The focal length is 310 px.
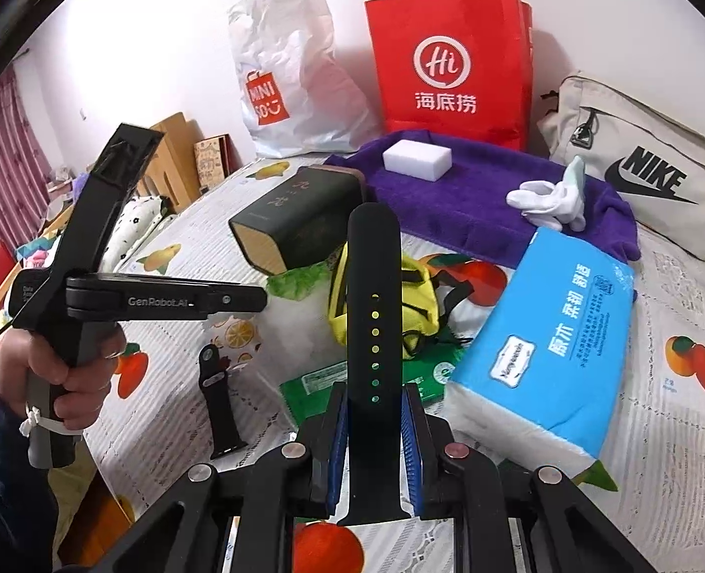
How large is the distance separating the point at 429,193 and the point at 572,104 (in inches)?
10.51

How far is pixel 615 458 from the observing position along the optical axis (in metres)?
0.12

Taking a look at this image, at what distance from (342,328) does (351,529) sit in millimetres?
122

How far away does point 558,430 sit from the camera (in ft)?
0.34

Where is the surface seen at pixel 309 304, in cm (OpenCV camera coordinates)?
(-3.2, 1.3, 22.6)

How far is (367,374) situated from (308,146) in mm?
474

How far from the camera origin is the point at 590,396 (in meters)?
0.11

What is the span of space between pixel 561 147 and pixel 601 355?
0.35 meters

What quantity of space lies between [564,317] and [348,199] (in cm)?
21.8

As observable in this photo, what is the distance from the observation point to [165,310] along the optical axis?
13.4 cm

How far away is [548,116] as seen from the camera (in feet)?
1.13

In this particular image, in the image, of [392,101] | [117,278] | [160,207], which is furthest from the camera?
[160,207]

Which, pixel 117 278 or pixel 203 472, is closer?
pixel 203 472

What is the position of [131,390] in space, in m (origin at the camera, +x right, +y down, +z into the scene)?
(-0.214, 0.093, 0.226)

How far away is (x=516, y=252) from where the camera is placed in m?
0.24

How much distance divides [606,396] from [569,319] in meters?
0.05

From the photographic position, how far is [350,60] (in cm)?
50.2

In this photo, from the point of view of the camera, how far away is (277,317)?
8.98 inches

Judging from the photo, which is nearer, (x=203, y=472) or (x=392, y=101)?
(x=203, y=472)

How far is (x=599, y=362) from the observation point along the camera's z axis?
0.378ft

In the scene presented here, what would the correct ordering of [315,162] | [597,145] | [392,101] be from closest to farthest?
[597,145] < [392,101] < [315,162]

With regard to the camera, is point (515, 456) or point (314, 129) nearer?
point (515, 456)

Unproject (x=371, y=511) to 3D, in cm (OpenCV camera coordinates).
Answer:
(0.6, 8.9, 9.8)
